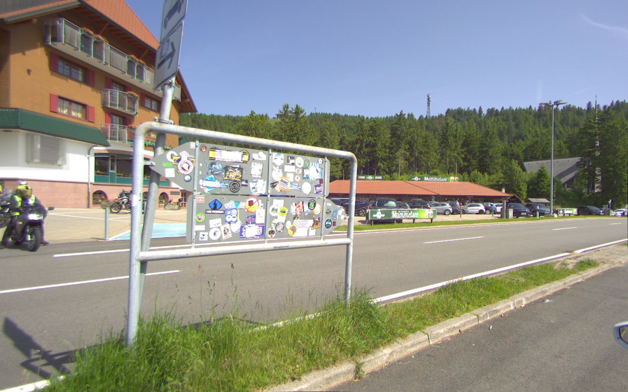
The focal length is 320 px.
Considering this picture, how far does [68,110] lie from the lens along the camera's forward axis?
2556 cm

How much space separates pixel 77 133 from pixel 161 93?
1094 inches

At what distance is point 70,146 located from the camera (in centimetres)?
2404

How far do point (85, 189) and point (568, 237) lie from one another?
31.0 m

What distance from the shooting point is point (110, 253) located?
26.2 ft

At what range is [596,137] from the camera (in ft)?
229

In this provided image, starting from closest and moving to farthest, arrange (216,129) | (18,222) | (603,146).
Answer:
(216,129)
(18,222)
(603,146)

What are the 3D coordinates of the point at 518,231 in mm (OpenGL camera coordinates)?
(9239, -1469, -14737)

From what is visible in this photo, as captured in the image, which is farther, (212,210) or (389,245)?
(389,245)

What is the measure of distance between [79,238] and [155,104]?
1074cm

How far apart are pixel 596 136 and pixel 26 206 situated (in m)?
97.1

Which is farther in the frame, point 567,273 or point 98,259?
point 98,259

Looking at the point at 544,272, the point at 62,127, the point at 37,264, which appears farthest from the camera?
the point at 62,127

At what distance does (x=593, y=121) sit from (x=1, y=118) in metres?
104

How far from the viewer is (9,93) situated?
21092 millimetres

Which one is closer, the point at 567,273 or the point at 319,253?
the point at 567,273

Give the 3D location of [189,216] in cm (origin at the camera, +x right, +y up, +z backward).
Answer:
(-88, -12, -223)

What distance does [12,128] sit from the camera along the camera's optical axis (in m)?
20.0

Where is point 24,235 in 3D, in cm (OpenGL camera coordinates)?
(-766, -94, -845)

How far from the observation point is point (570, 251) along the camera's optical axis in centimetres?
935

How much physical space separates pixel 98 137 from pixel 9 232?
67.0 feet

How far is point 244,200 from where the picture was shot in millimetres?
2471

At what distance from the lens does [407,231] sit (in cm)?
1411
